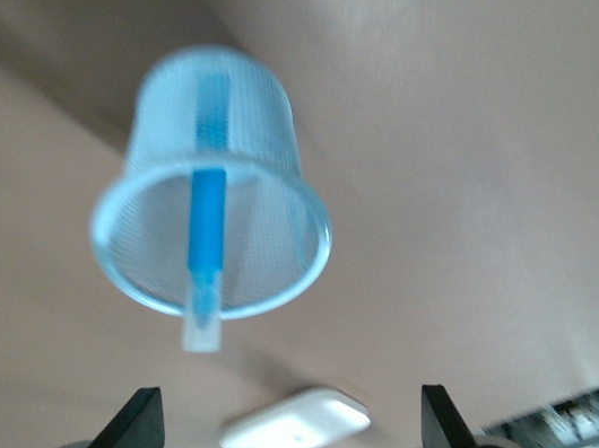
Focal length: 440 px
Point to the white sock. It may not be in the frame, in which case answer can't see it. can't see it
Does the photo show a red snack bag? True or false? false
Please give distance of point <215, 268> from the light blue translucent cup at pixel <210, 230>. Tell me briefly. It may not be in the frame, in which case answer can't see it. roughly 1.6 centimetres
